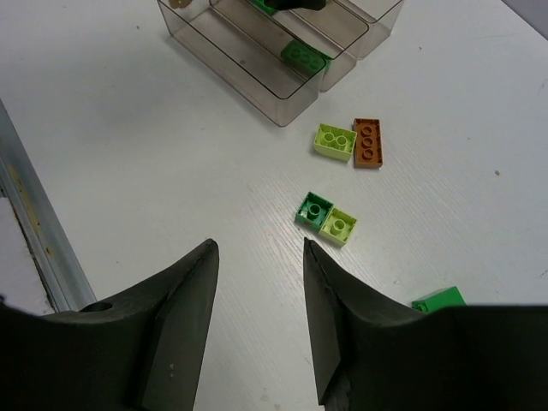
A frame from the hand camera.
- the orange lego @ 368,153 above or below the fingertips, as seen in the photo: above
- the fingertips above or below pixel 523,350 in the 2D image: above
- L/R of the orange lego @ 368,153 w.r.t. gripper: right
